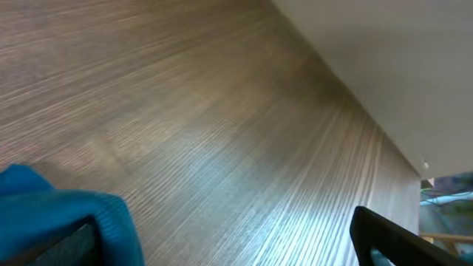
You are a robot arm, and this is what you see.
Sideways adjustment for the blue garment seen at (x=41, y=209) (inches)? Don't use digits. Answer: six inches left
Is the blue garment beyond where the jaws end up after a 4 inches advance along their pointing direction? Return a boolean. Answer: false
